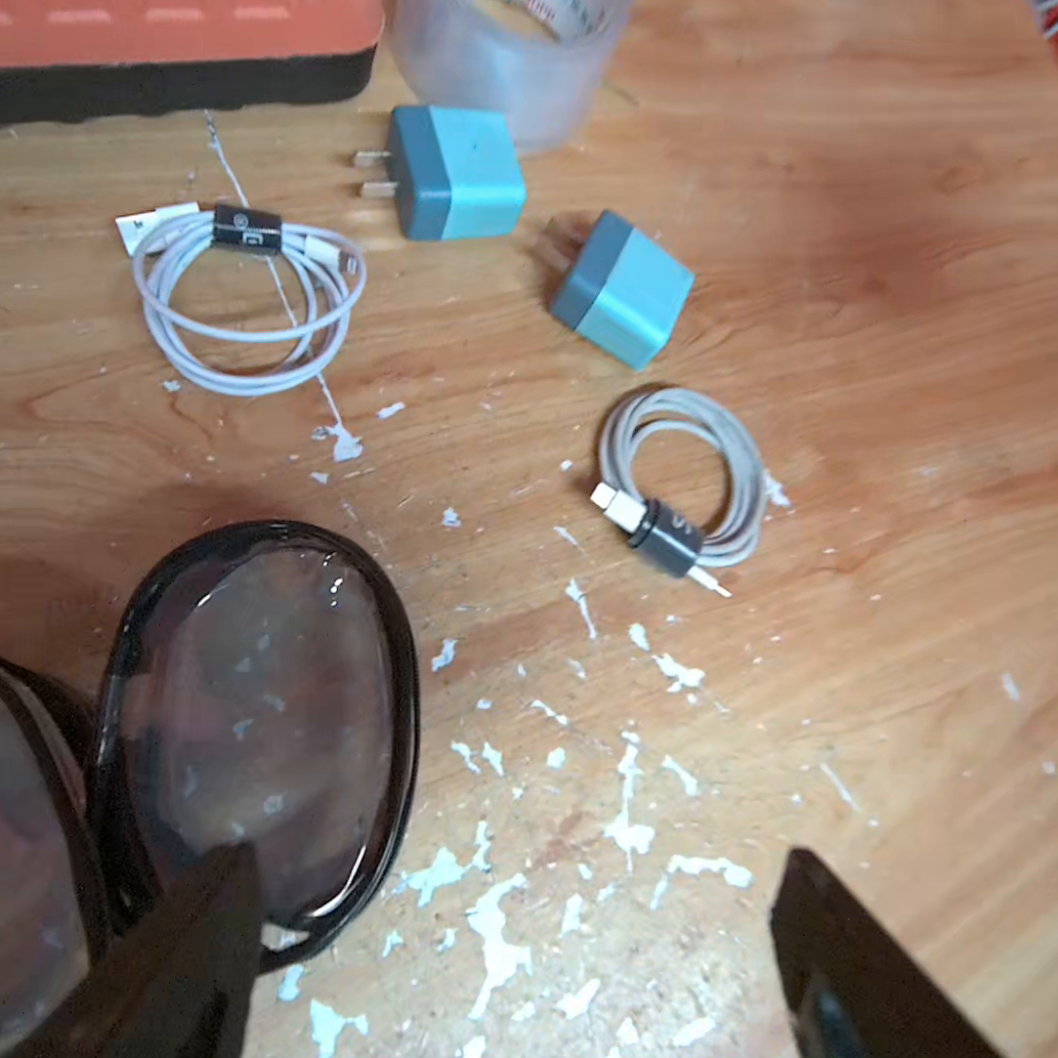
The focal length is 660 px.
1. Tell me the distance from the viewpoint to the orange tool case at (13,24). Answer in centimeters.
18.8 cm
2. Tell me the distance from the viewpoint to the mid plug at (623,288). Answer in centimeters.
25.0 cm
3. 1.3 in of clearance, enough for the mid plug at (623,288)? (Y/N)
N
